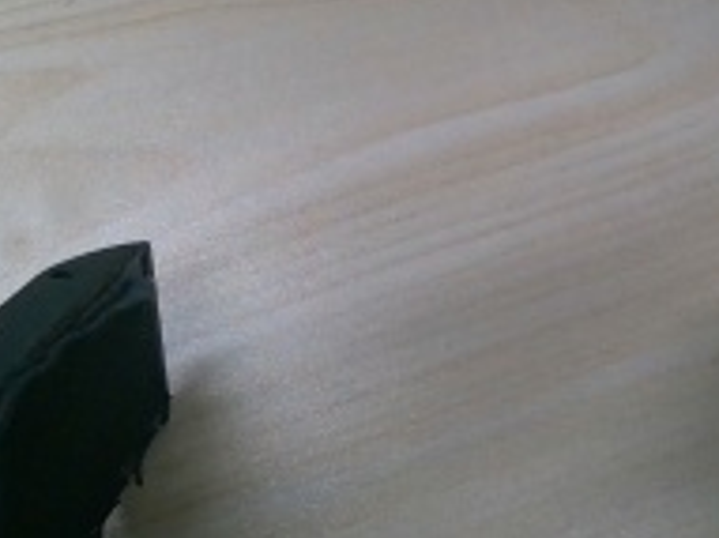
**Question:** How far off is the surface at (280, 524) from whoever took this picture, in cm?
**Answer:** 9.6

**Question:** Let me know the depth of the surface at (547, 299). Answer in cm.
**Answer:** 10.7

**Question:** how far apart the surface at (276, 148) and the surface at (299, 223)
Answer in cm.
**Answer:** 1.3

